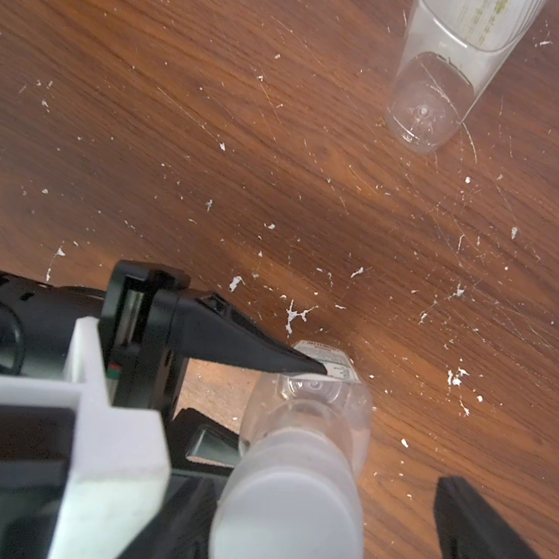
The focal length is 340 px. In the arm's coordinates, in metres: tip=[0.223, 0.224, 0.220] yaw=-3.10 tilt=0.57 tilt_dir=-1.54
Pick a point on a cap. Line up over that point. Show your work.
Cap: at (284, 523)
Going straight down, the gripper lands at: (313, 496)
Error right in the image ≈ -0.007 m
Error up in the image ≈ -0.002 m
Image right, in the arm's axes = (cos(yaw), sin(yaw)) = (cos(-3.10), sin(-3.10)) = (-0.999, -0.042)
Image up, in the arm's axes = (-sin(yaw), cos(yaw)) = (0.042, -0.999)
Move = error right × image right + error up × image up = -0.007 × (-0.999, -0.042) + (-0.002) × (0.042, -0.999) = (0.007, 0.002) m
New position = tip + move = (0.223, 0.224) + (0.007, 0.002) = (0.230, 0.226) m
Distance to move = √(0.007² + 0.002²) = 0.007 m
Lined up to begin with (within 0.02 m)? 0.007 < 0.02, so yes
